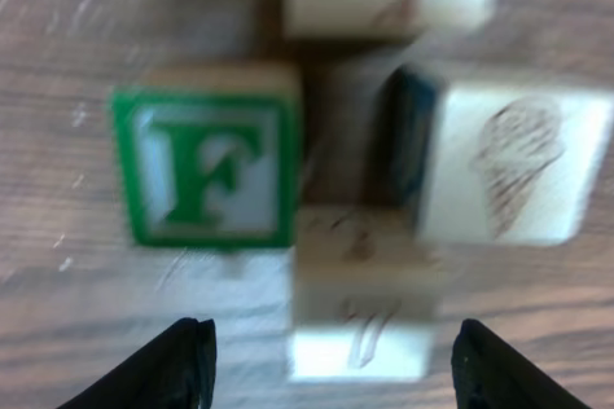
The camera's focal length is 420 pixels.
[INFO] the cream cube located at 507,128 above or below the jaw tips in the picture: above
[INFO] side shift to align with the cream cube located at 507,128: 3.3 centimeters right
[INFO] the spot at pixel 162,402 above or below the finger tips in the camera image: below
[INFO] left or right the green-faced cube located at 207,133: left
